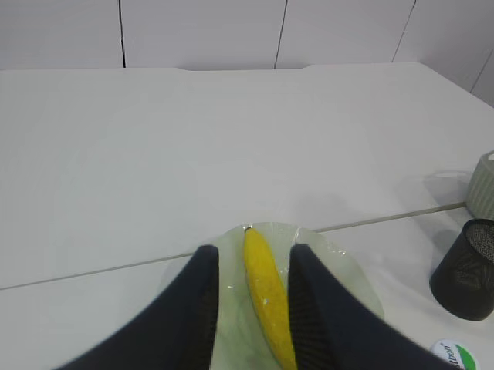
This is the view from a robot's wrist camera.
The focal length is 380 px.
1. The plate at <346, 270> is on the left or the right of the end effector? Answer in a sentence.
To reach the plate at <346, 270>, the hand has to go right.
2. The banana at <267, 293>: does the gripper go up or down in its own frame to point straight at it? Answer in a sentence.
To aim directly at the banana at <267, 293>, the end effector must shift, in its own frame, down.
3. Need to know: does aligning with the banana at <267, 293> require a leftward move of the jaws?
no
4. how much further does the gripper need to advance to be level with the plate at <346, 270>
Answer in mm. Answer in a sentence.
Ignoring sideways offset, the plate at <346, 270> is ahead of the fingertips along the gripper's axis by 295 millimeters.
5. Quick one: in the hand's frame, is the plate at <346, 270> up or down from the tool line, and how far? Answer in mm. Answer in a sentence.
The TCP, moving up or down in the end effector's frame to center on the plate at <346, 270>, needs to go 208 millimeters down.
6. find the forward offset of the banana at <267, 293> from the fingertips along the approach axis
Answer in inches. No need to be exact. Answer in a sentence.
The axial distance from the jaws to the banana at <267, 293> is 10 inches.
